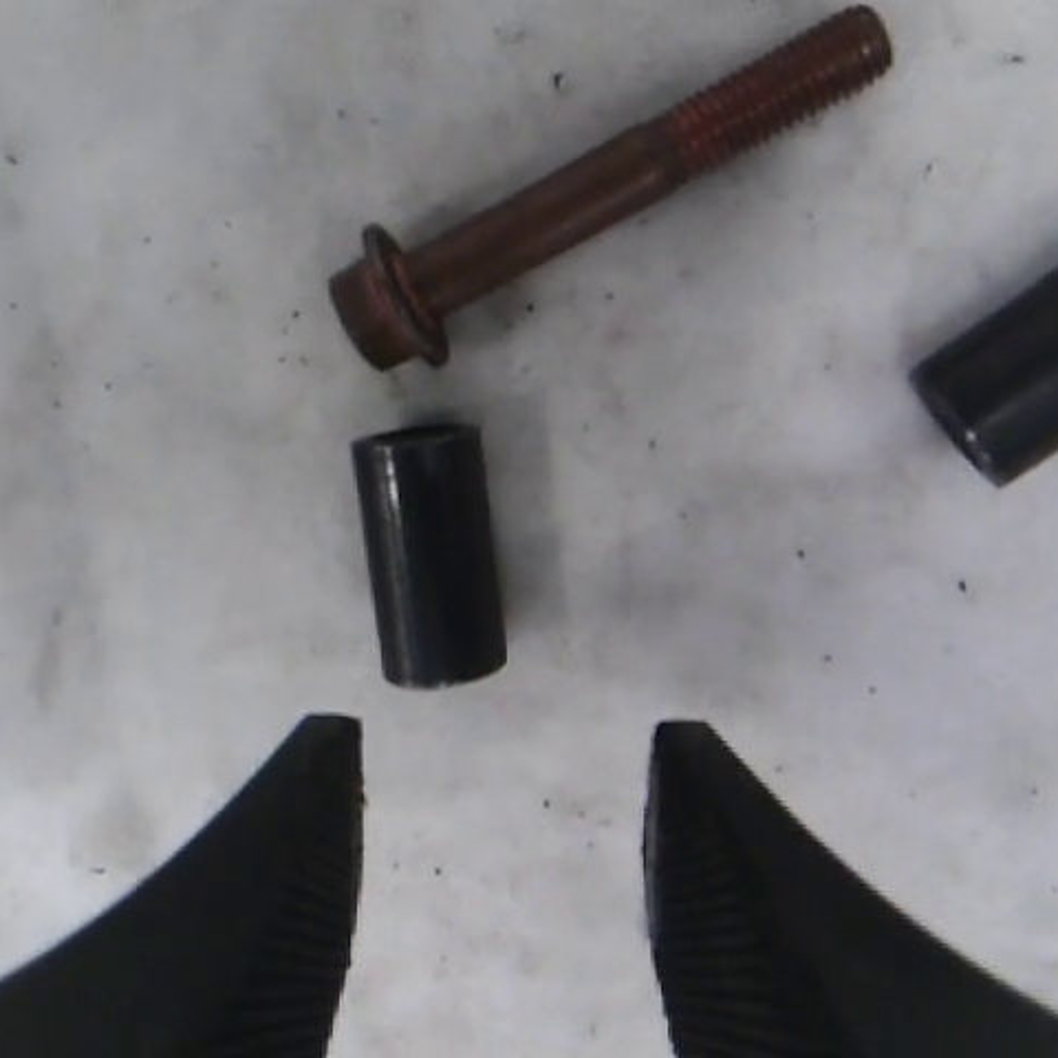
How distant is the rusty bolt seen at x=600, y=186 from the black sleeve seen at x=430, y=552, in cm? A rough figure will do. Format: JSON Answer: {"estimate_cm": 5}
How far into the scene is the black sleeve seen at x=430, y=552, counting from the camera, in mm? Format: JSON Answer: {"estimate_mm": 143}
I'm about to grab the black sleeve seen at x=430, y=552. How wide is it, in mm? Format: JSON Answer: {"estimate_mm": 17}
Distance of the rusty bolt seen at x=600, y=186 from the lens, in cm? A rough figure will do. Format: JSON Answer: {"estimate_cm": 14}
